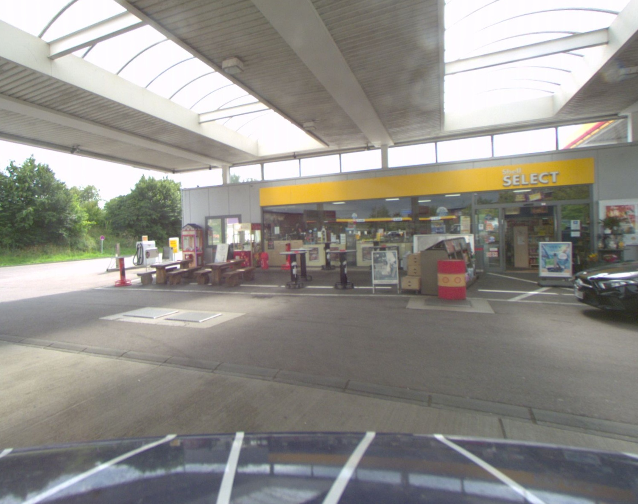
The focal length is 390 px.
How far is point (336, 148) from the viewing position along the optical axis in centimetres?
1580

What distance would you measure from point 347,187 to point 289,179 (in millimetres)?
2457

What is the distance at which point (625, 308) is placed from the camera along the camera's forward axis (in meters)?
7.46

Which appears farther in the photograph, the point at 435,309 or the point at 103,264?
the point at 103,264

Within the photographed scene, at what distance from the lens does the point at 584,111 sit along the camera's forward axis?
1317 cm

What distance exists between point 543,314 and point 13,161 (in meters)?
34.4

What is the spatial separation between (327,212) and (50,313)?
1467cm

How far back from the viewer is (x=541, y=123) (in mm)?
14250

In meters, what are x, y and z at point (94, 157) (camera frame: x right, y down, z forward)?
(-8.99, -3.77, 13.91)

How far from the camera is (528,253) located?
16.5 meters

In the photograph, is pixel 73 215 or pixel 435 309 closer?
pixel 435 309

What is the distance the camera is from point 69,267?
23.2 metres

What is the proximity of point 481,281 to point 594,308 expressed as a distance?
18.4 feet

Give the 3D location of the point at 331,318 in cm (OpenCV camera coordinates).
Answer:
(16, 137, 829)

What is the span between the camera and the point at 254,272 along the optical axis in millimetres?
14348

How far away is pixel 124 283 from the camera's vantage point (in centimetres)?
1377

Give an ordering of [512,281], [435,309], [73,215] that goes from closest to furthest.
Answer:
[435,309], [512,281], [73,215]

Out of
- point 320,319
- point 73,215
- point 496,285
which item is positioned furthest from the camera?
point 73,215

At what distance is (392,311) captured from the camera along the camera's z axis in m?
8.93

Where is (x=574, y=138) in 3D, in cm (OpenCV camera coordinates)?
(1029, -477, 1852)

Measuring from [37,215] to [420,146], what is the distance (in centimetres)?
2888

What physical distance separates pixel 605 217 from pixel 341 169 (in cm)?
850

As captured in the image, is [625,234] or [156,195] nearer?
[625,234]
